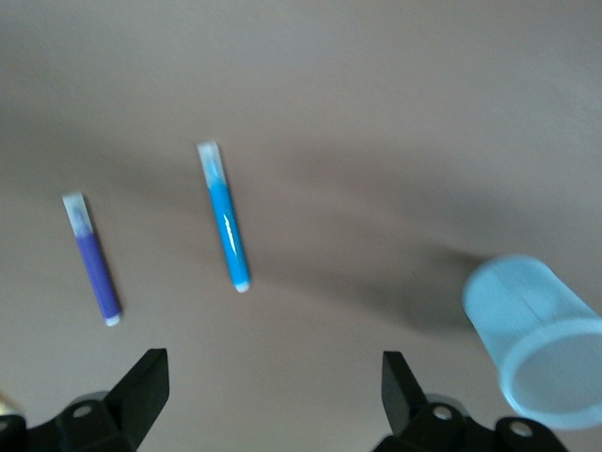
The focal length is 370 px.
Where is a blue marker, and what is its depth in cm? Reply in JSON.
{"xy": [225, 216], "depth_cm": 30.5}
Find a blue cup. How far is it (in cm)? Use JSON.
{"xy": [541, 344], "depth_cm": 23.5}
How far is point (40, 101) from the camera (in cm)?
29.0
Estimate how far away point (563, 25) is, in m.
0.246
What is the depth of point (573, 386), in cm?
26.6
